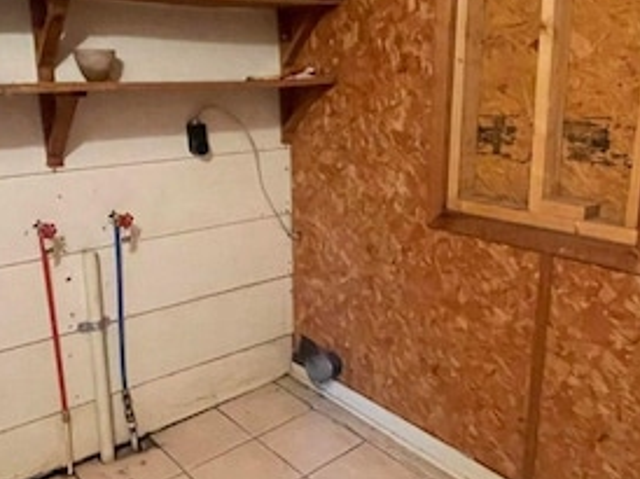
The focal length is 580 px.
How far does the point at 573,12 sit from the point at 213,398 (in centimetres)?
200

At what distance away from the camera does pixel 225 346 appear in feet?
8.36

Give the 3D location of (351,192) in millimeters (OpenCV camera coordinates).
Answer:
(121, -184, 2284)

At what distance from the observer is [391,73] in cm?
202

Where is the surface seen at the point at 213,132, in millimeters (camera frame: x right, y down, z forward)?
(-424, -427, 2302)

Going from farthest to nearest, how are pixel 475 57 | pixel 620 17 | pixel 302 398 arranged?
pixel 302 398, pixel 475 57, pixel 620 17

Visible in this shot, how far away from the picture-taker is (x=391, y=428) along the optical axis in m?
2.33

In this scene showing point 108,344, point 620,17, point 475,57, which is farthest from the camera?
point 108,344

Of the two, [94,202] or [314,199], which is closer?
[94,202]

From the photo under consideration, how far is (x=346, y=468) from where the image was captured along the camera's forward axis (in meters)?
2.16

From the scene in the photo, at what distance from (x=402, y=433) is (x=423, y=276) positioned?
65 cm

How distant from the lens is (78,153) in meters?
1.99

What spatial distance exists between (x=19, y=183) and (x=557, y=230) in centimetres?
167

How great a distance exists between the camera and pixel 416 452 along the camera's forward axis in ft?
7.31

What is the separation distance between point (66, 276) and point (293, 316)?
1063mm

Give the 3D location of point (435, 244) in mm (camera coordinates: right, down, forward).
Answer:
(394, 14, 2012)

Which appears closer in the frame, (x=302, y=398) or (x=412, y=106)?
(x=412, y=106)

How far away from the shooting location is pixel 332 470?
2.15 m

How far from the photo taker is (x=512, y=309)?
182cm

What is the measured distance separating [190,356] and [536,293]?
1.41m

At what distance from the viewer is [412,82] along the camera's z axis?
1.96 metres

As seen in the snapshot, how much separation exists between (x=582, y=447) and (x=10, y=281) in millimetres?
1855

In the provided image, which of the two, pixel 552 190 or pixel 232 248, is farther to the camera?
pixel 232 248
